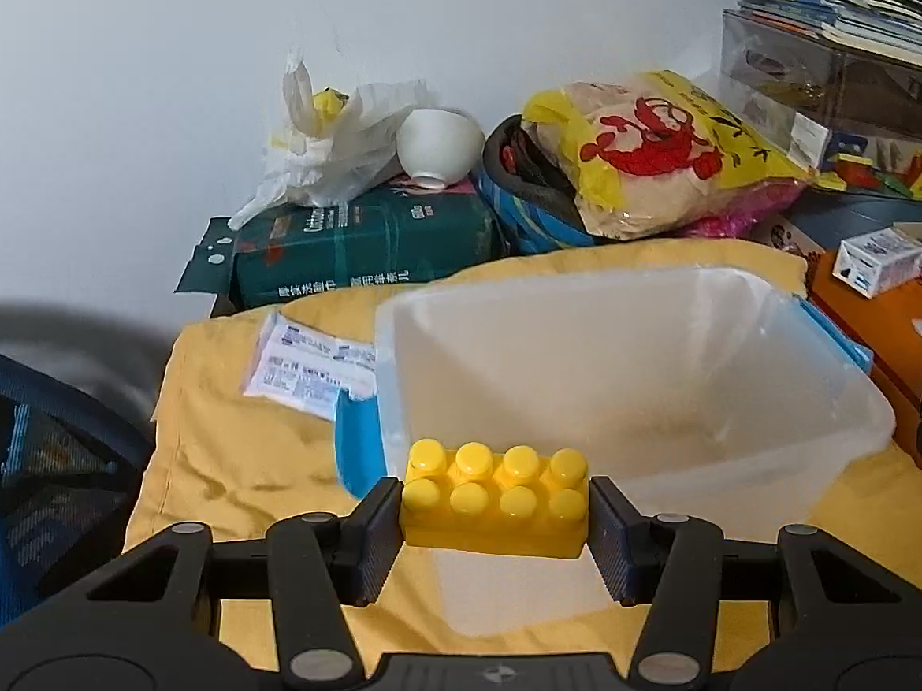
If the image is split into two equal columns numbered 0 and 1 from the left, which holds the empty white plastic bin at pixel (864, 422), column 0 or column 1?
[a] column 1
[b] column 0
a
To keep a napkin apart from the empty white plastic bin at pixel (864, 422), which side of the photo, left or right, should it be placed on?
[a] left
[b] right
a
